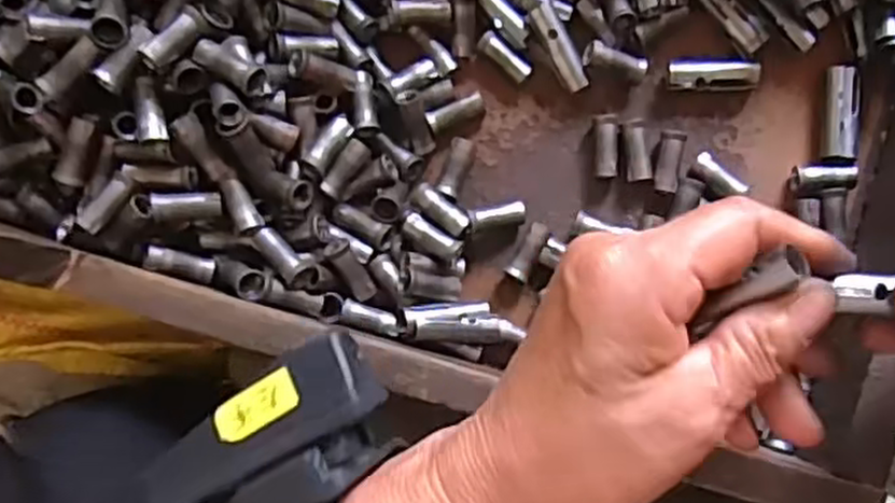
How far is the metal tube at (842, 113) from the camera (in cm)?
32.7
